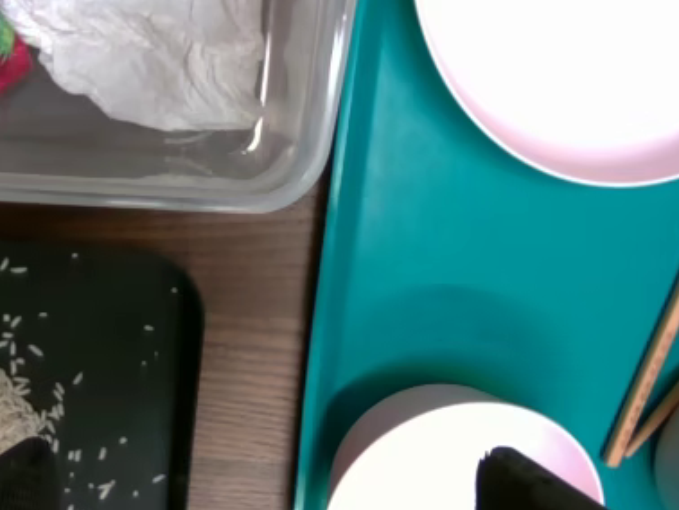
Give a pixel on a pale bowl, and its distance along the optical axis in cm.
x=449, y=496, 28.7 cm
